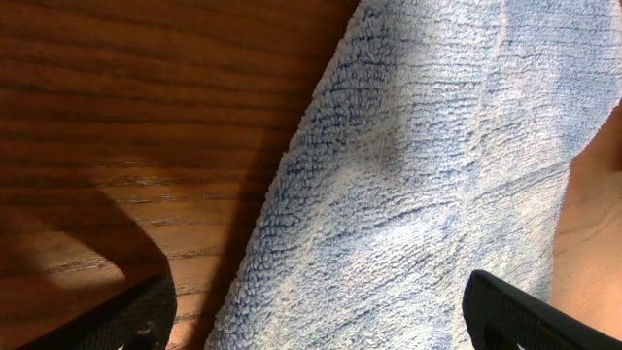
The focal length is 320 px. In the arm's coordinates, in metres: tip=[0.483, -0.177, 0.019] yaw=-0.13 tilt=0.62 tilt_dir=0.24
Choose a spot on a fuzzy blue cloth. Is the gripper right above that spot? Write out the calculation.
Fuzzy blue cloth: at (467, 92)
Going straight down, the gripper lands at: (274, 255)
Gap right in the picture: about 0.105 m
Gap up in the picture: about 0.058 m
Picture right, in the arm's axes = (cos(yaw), sin(yaw)) = (cos(-0.13), sin(-0.13)) = (0.992, -0.130)
Picture up, in the arm's axes = (-sin(yaw), cos(yaw)) = (0.130, 0.992)
Move = gap right * picture right + gap up * picture up = 0.105 * (0.992, -0.130) + 0.058 * (0.130, 0.992) = (0.112, 0.044) m
New position = tip + move = (0.483, -0.177) + (0.112, 0.044) = (0.595, -0.133) m
Distance to move = sqrt(0.112^2 + 0.044^2) = 0.120 m
Lined up (within 0.02 m)? 0.120 >= 0.02, so no
